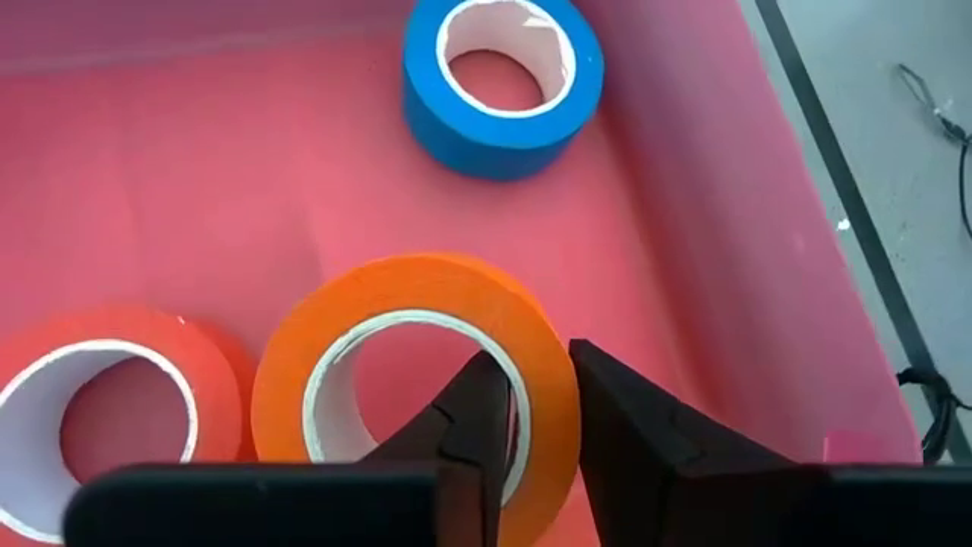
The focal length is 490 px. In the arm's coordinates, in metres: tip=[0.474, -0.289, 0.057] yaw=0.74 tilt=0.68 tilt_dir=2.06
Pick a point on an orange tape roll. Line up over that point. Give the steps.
Orange tape roll: at (398, 365)
Going straight down, the gripper lands at: (535, 358)
Error right in the image ≈ -0.028 m
Error up in the image ≈ 0.003 m
Image right, in the arm's axes = (cos(yaw), sin(yaw)) = (cos(0.74), sin(0.74)) = (0.738, 0.674)
Image up, in the arm's axes = (-sin(yaw), cos(yaw)) = (-0.674, 0.738)
Move = error right × image right + error up × image up = -0.028 × (0.738, 0.674) + 0.003 × (-0.674, 0.738) = (-0.023, -0.017) m
Goal = tip + move = (0.474, -0.289) + (-0.023, -0.017) = (0.451, -0.306) m
Length of the move = √((-0.023)² + (-0.017)²) = 0.029 m
Lined up before the move (within 0.02 m)? 0.029 ≥ 0.02, so no
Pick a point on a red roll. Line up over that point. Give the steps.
Red roll: at (113, 398)
Going straight down, the gripper lands at: (535, 358)
Error right in the image ≈ -0.106 m
Error up in the image ≈ -0.008 m
Image right, in the arm's axes = (cos(yaw), sin(yaw)) = (cos(0.74), sin(0.74)) = (0.738, 0.674)
Image up, in the arm's axes = (-sin(yaw), cos(yaw)) = (-0.674, 0.738)
Move = error right × image right + error up × image up = -0.106 × (0.738, 0.674) + (-0.008) × (-0.674, 0.738) = (-0.073, -0.077) m
Goal = tip + move = (0.474, -0.289) + (-0.073, -0.077) = (0.401, -0.366) m
Length of the move = √((-0.073)² + (-0.077)²) = 0.106 m
Lined up before the move (within 0.02 m)? 0.106 ≥ 0.02, so no
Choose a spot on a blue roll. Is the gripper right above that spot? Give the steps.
Blue roll: at (501, 69)
Going straight down, the gripper lands at: (535, 358)
Error right in the image ≈ 0.002 m
Error up in the image ≈ 0.109 m
Image right, in the arm's axes = (cos(yaw), sin(yaw)) = (cos(0.74), sin(0.74)) = (0.738, 0.674)
Image up, in the arm's axes = (-sin(yaw), cos(yaw)) = (-0.674, 0.738)
Move = error right × image right + error up × image up = 0.002 × (0.738, 0.674) + 0.109 × (-0.674, 0.738) = (-0.072, 0.082) m
Goal = tip + move = (0.474, -0.289) + (-0.072, 0.082) = (0.402, -0.207) m
Length of the move = √((-0.072)² + 0.082²) = 0.109 m
Lined up (within 0.02 m)? 0.109 ≥ 0.02, so no
